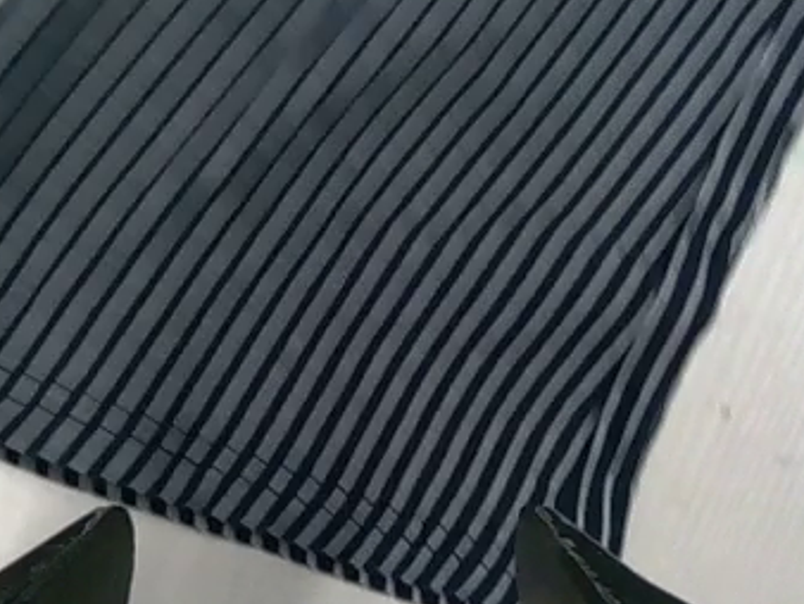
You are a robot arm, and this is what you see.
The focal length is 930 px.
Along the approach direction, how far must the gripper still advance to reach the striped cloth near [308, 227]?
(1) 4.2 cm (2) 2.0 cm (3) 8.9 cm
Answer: (3) 8.9 cm
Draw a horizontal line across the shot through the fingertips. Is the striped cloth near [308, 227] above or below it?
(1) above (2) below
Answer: (1) above
